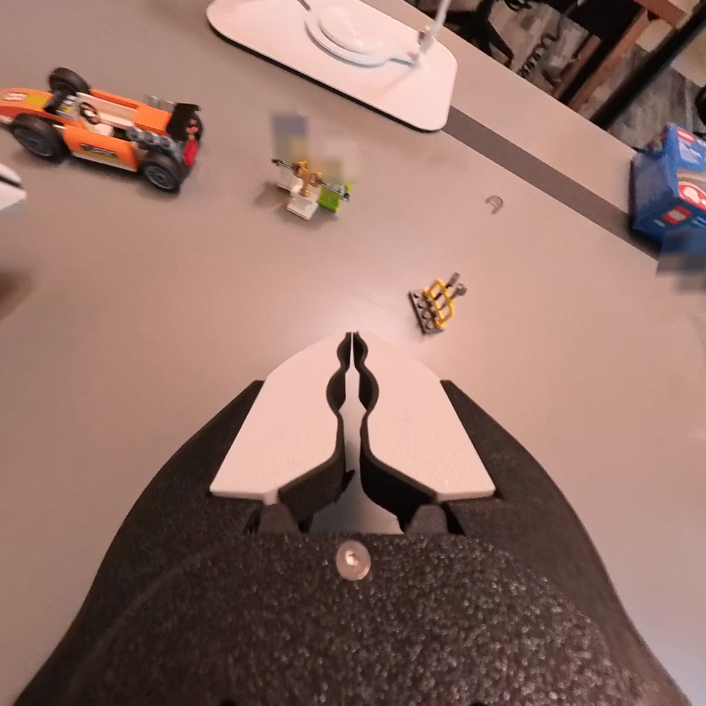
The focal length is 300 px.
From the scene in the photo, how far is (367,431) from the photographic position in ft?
0.257

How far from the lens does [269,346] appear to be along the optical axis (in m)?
0.169

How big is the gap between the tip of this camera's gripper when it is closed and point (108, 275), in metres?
0.137

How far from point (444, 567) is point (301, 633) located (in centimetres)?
2.4

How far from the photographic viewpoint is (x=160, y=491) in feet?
0.209

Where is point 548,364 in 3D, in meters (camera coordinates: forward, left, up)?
(0.216, -0.143, -0.009)

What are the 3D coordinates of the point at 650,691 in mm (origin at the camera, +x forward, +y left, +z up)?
(40, -40, -46)

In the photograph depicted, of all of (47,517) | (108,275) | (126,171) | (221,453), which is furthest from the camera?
(126,171)

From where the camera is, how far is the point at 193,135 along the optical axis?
0.610ft

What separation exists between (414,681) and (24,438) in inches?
6.80

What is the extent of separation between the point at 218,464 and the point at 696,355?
39.0 centimetres

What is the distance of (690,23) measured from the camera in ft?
2.702

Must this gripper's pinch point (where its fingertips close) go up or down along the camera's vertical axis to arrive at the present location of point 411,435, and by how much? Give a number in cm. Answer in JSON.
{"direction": "down", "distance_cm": 3.0}

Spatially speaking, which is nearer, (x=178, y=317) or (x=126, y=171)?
(x=178, y=317)

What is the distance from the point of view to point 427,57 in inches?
12.58

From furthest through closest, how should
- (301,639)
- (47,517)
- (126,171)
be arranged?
(126,171), (47,517), (301,639)

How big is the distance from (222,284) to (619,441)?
28.6 cm

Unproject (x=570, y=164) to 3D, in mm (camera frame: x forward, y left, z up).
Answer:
(326, -240, 207)

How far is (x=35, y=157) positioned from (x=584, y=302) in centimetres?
39.4

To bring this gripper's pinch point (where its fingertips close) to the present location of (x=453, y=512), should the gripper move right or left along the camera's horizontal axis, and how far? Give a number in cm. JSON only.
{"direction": "right", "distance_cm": 2.1}

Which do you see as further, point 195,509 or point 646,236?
point 646,236

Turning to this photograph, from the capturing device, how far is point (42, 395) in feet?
0.438

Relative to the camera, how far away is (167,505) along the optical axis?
6.1cm

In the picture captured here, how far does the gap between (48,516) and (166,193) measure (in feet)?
0.587

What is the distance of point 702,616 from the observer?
177 millimetres

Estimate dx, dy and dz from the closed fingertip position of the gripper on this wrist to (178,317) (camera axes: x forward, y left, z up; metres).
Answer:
(0.017, 0.095, 0.011)

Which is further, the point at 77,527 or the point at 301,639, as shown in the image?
the point at 77,527
